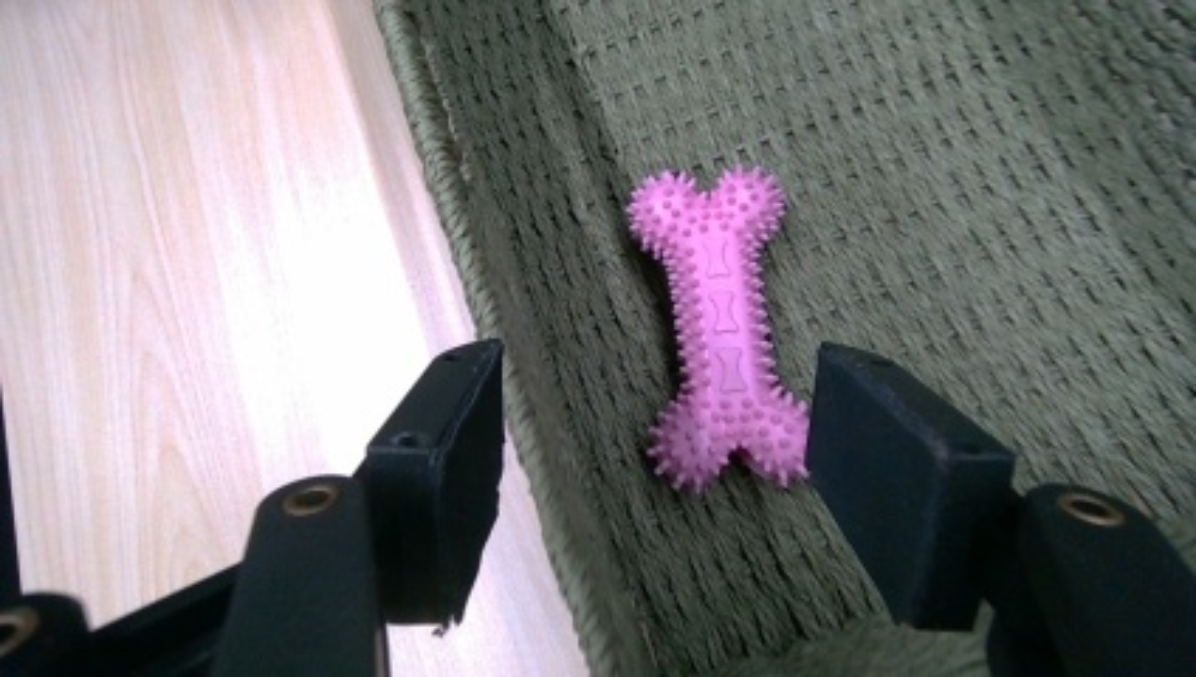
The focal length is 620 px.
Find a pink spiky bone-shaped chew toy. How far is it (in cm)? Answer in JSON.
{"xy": [703, 232], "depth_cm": 22.2}
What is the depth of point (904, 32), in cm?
26.6
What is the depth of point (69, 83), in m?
0.313
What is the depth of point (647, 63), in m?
0.276
